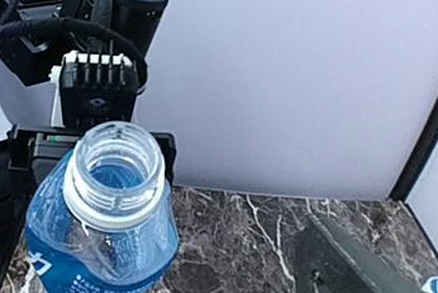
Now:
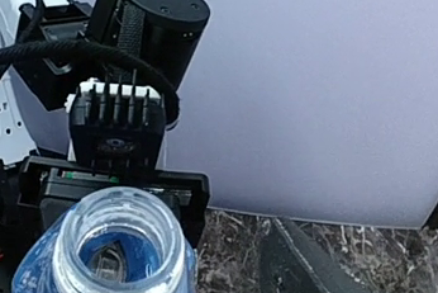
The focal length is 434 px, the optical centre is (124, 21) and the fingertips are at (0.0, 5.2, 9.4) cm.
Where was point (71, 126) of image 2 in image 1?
[61, 89]
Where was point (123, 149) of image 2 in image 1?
[103, 107]
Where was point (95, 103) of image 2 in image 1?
[81, 68]
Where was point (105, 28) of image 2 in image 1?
[77, 9]
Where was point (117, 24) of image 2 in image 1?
[88, 6]
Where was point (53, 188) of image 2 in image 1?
[41, 150]
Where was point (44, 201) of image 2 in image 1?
[35, 161]
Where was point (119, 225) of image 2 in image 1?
[112, 157]
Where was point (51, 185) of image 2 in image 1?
[38, 148]
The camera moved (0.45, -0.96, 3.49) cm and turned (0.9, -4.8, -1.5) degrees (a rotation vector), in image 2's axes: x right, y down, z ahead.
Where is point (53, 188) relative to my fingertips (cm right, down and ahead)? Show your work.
In image 1: (41, 150)
Lens distortion: too large to triangulate
Depth by eye ~ 20.1 cm
Right of the camera ~ -3.5 cm
Down from the camera ~ 8.2 cm
From the fingertips = (right, down, depth) - fingertips = (-3.5, 8.2, 20.1) - (0.0, 5.2, 9.4) = (-3.5, 3.0, 10.7) cm
Would the fingertips close on that exact spot? no
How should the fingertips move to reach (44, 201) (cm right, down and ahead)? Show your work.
In image 1: (35, 161)
Lens distortion: too large to triangulate
Depth by eye ~ 19.5 cm
Right of the camera ~ -3.8 cm
Down from the camera ~ 8.6 cm
From the fingertips = (right, down, depth) - fingertips = (-3.8, 8.6, 19.5) - (0.0, 5.2, 9.4) = (-3.8, 3.4, 10.1) cm
Would the fingertips close on that exact spot? no
